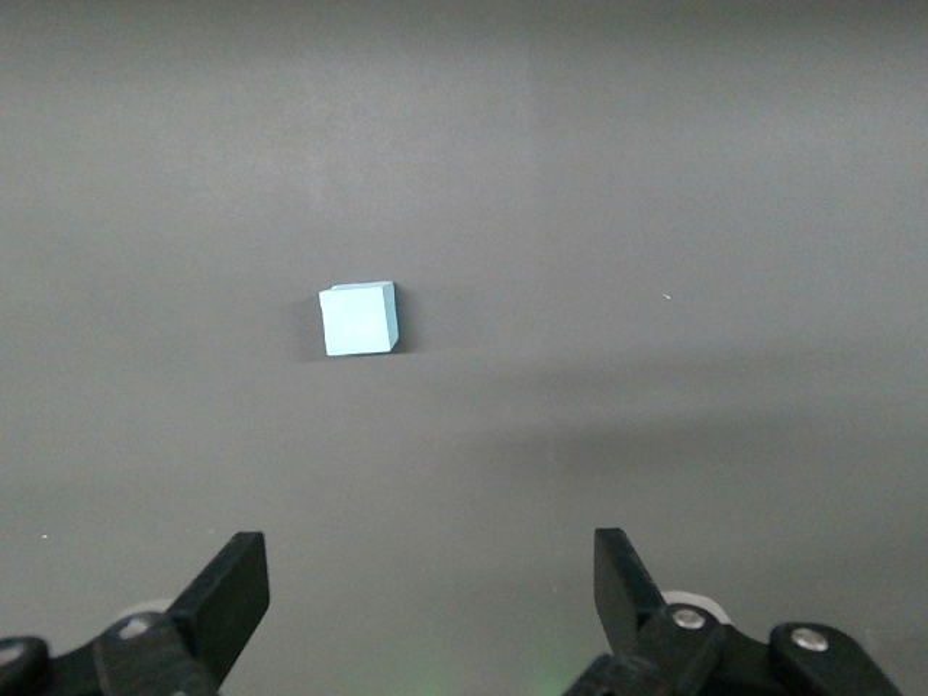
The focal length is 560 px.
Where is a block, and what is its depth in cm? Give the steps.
Location: (358, 311)
Opposite edges: (356, 283), (362, 352)
Size in pixels = √((362 − 356)² + (352 − 283)²) = 69 px
Actual size ≈ 6.2 cm
Distance from the camera = focal length × actual size ÷ size in pixels = 560 × 6.2 ÷ 69 = 50.3 cm
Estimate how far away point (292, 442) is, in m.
0.595
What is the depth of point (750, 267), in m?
0.555
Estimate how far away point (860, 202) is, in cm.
54.2
